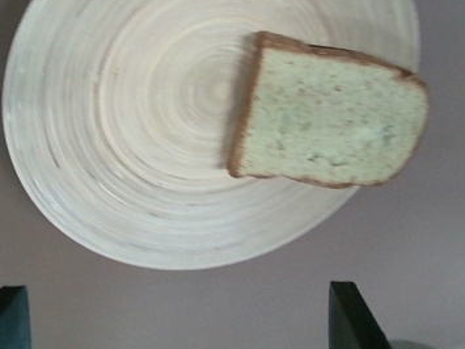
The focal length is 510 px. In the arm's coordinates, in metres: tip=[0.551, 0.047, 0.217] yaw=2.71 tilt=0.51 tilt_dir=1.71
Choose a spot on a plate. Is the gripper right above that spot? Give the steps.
Plate: at (126, 68)
Spot straight below the gripper: (106, 51)
Error right in the picture ≈ 0.013 m
Error up in the picture ≈ -0.016 m
Picture right, in the arm's axes = (cos(yaw), sin(yaw)) = (cos(2.71), sin(2.71)) = (-0.908, 0.418)
Picture up, in the arm's axes = (-sin(yaw), cos(yaw)) = (-0.418, -0.908)
Move = error right × picture right + error up × picture up = 0.013 × (-0.908, 0.418) + (-0.016) × (-0.418, -0.908) = (-0.005, 0.020) m
New position = tip + move = (0.551, 0.047) + (-0.005, 0.020) = (0.546, 0.067) m
Length of the move = √((-0.005)² + 0.020²) = 0.021 m
Lined up (within 0.02 m)? 0.021 ≥ 0.02, so no
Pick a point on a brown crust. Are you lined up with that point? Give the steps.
Brown crust: at (266, 40)
Spot straight below the gripper: (106, 51)
Error right in the picture ≈ 0.111 m
Error up in the picture ≈ -0.004 m
Picture right, in the arm's axes = (cos(yaw), sin(yaw)) = (cos(2.71), sin(2.71)) = (-0.908, 0.418)
Picture up, in the arm's axes = (-sin(yaw), cos(yaw)) = (-0.418, -0.908)
Move = error right × picture right + error up × picture up = 0.111 × (-0.908, 0.418) + (-0.004) × (-0.418, -0.908) = (-0.099, 0.050) m
New position = tip + move = (0.551, 0.047) + (-0.099, 0.050) = (0.452, 0.097) m
Length of the move = √((-0.099)² + 0.050²) = 0.111 m
Lined up (within 0.02 m)? 0.111 ≥ 0.02, so no
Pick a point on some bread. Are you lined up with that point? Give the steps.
Bread: at (333, 118)
Spot straight below the gripper: (106, 51)
Error right in the picture ≈ 0.160 m
Error up in the picture ≈ -0.068 m
Picture right, in the arm's axes = (cos(yaw), sin(yaw)) = (cos(2.71), sin(2.71)) = (-0.908, 0.418)
Picture up, in the arm's axes = (-sin(yaw), cos(yaw)) = (-0.418, -0.908)
Move = error right × picture right + error up × picture up = 0.160 × (-0.908, 0.418) + (-0.068) × (-0.418, -0.908) = (-0.117, 0.129) m
New position = tip + move = (0.551, 0.047) + (-0.117, 0.129) = (0.434, 0.176) m
Length of the move = √((-0.117)² + 0.129²) = 0.174 m
Lined up (within 0.02 m)? 0.174 ≥ 0.02, so no
